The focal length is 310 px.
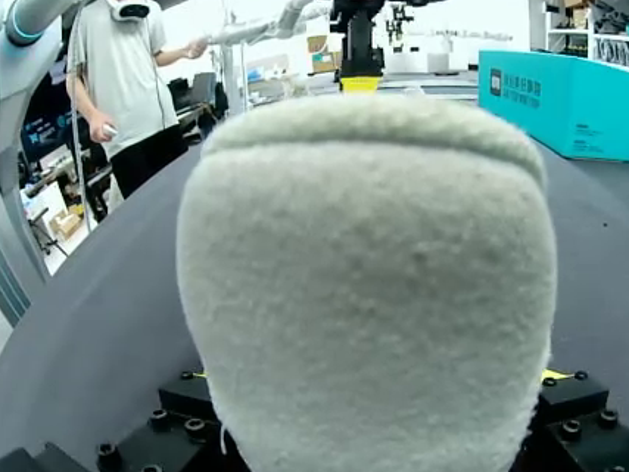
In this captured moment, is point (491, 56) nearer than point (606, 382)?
No

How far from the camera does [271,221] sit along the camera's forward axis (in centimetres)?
4.6

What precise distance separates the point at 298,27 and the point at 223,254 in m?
1.970

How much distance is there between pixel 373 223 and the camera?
0.137 ft

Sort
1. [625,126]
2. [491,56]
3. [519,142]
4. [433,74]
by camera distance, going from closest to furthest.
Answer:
1. [519,142]
2. [625,126]
3. [491,56]
4. [433,74]

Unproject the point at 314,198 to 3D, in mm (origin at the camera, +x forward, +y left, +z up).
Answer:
(44, 0, 5)

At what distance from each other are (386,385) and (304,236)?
0.026 meters

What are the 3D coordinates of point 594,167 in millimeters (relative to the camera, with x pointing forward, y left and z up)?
(264, -343, 94)

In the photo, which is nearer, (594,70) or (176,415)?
(176,415)

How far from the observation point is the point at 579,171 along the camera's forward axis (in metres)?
0.257

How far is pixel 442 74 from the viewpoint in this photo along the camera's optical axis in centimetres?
147.9

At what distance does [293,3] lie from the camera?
1.195 meters

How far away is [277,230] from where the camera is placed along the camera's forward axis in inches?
1.80

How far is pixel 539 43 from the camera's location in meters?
2.986

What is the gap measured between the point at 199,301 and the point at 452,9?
442.9 centimetres

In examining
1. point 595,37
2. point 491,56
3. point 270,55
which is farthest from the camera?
point 270,55

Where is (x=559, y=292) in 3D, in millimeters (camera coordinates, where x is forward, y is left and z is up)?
(135, -138, -33)

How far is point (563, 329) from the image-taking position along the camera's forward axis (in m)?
0.114

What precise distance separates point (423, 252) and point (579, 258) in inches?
7.67

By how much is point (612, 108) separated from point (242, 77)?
2137 mm

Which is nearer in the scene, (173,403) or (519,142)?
(519,142)

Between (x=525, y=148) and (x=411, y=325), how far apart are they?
3.5 centimetres

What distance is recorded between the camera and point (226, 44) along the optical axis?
1.656 metres
